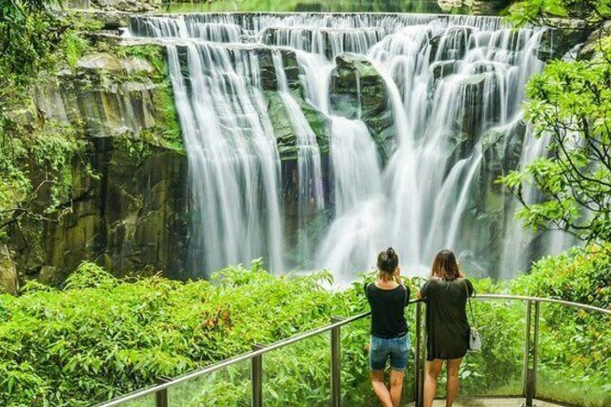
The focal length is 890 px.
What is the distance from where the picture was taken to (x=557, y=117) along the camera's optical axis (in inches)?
318

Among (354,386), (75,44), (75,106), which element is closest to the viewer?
(354,386)

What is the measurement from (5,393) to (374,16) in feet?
81.9

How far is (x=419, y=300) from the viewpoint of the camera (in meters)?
7.34

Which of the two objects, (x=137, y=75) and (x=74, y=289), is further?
(x=137, y=75)

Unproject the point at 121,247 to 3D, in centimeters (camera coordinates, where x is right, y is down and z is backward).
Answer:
(-419, 101, -2030)

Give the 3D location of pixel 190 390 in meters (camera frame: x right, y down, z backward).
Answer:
(-0.74, 1.20, -5.73)

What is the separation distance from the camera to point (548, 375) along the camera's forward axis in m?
7.68

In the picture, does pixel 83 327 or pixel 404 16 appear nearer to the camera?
pixel 83 327

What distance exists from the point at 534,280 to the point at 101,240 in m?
10.9

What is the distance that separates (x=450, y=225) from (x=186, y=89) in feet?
24.5

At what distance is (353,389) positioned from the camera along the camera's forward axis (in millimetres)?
7218

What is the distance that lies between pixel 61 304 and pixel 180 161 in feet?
39.3

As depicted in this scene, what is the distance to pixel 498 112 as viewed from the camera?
2323 cm

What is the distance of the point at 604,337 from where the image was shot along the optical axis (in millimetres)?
7237

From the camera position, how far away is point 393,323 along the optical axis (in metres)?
6.90

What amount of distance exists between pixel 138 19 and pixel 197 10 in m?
17.9

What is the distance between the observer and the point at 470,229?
22438 mm

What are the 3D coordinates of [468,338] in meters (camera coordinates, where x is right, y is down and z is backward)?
(1.31, 1.08, -7.11)

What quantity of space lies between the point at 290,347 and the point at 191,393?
100 cm

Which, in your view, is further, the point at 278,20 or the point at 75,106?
the point at 278,20

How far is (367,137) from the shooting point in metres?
23.9

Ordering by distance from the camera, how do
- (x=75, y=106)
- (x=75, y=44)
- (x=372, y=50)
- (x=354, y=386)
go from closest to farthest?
(x=354, y=386)
(x=75, y=44)
(x=75, y=106)
(x=372, y=50)
